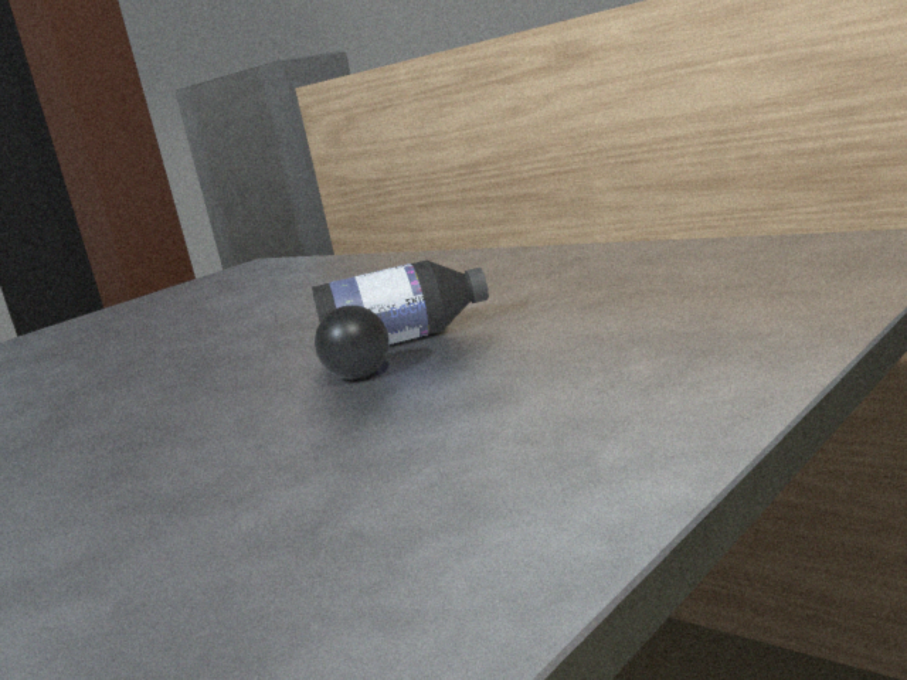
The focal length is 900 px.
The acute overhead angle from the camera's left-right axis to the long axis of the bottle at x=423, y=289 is 12 degrees.
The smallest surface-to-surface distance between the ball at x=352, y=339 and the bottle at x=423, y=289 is 0.021 meters.
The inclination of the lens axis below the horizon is 15 degrees.
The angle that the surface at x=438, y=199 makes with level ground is 90 degrees.
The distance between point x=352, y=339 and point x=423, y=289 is 0.107 meters.
